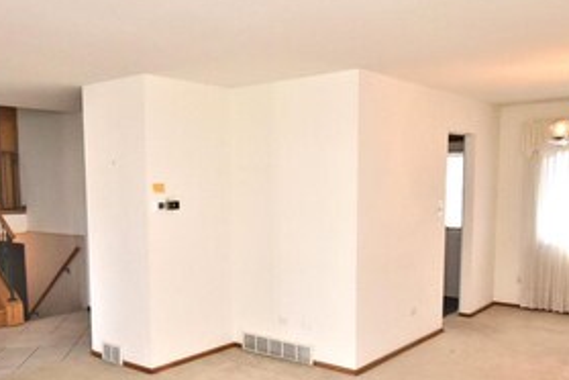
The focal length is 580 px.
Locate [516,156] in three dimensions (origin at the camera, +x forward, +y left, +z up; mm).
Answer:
(7126, -2689, 357)

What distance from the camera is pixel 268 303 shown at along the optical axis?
5.23m

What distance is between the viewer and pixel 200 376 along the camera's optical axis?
4.58 m

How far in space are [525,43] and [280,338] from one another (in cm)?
298

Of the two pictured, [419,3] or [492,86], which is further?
[492,86]

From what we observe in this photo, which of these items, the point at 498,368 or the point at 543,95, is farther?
the point at 543,95

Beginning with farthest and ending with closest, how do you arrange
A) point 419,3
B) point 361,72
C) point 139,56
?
1. point 361,72
2. point 139,56
3. point 419,3

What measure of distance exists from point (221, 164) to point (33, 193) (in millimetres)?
4562

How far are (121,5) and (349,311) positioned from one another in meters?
2.96

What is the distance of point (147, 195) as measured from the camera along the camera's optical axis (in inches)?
183

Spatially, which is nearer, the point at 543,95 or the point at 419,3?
the point at 419,3

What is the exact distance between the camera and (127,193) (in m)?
4.77

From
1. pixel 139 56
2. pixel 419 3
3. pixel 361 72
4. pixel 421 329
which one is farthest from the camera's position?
pixel 421 329

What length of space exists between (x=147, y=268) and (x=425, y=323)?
2831 millimetres

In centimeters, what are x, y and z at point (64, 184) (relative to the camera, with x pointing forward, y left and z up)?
(809, 318, 6)

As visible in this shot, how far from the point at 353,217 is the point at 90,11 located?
8.43 feet

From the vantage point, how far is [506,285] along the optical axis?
7235 millimetres

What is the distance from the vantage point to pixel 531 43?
393 cm

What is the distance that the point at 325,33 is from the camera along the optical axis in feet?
11.5

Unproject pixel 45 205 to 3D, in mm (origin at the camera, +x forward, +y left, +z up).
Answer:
(8385, 3588, -243)

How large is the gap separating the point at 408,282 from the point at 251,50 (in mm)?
2763

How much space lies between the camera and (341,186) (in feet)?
15.6

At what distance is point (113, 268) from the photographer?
4.91 metres
